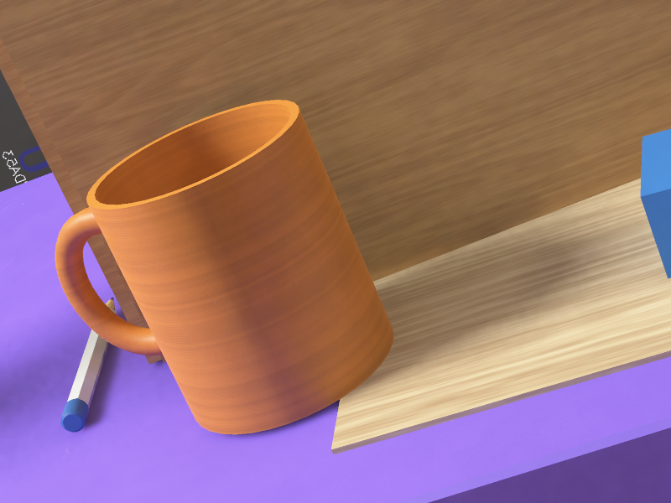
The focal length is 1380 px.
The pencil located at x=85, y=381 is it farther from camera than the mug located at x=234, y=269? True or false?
true
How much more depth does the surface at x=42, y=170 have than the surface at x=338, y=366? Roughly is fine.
about 659 mm
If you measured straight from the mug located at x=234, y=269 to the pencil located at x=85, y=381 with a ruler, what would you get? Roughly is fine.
about 131 mm
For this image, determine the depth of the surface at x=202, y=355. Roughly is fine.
about 446 mm
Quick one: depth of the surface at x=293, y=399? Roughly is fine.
about 448 mm
